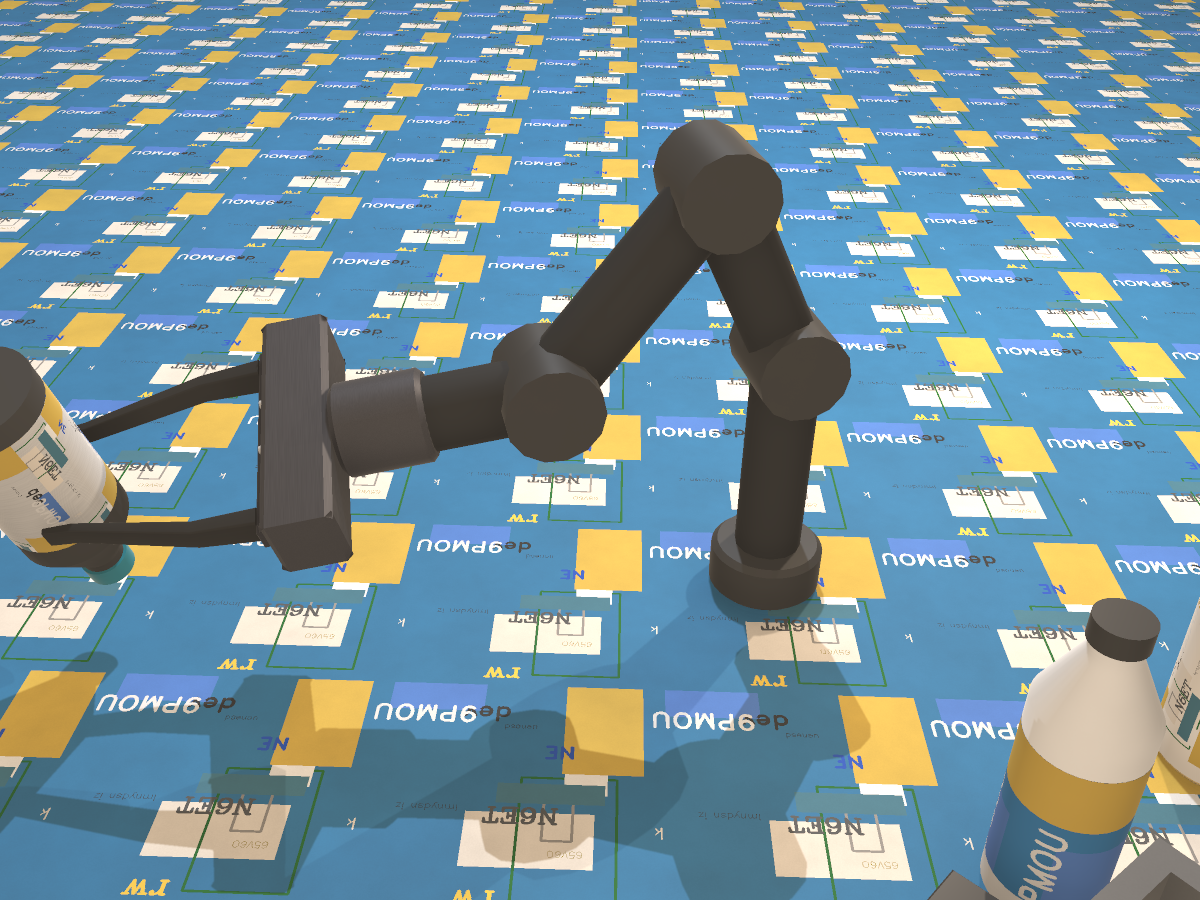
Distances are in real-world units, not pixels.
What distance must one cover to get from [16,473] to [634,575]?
0.411m

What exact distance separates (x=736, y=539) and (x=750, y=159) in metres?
0.288

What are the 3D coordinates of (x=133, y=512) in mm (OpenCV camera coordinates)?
(-357, 48, 920)

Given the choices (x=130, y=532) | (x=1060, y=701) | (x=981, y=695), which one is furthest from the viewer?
(x=981, y=695)

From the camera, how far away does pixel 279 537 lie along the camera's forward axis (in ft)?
2.144

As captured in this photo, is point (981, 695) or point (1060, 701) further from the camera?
point (981, 695)

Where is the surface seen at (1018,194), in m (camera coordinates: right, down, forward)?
(0.542, -0.331, 1.555)

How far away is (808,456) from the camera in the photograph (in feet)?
2.606

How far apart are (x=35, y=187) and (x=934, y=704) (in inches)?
50.42

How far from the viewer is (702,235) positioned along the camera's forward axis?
676 millimetres

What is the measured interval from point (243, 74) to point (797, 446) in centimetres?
150.8

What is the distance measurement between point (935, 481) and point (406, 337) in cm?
52.2

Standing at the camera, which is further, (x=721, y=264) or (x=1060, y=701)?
(x=721, y=264)

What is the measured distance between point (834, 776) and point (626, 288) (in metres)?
0.311

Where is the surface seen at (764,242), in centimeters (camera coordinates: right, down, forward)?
(9.6, -12.1, 70.0)

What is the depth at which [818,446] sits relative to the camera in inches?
40.18

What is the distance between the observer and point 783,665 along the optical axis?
2.587 feet

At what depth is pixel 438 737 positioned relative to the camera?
2.389 feet

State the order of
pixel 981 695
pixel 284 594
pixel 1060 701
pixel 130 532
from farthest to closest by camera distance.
pixel 284 594 > pixel 981 695 > pixel 130 532 > pixel 1060 701

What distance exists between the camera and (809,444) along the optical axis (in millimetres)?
788

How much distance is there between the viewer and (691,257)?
68.4 centimetres

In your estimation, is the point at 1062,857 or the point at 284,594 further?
the point at 284,594

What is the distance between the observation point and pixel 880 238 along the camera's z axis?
1.418 meters
